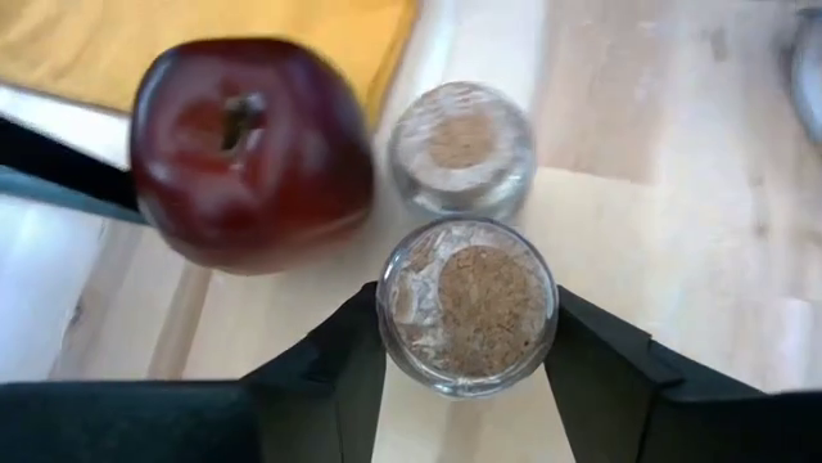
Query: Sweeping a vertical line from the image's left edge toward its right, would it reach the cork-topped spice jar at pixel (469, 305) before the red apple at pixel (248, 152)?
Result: No.
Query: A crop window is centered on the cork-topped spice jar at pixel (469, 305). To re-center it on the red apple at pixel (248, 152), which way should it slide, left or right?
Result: Left.
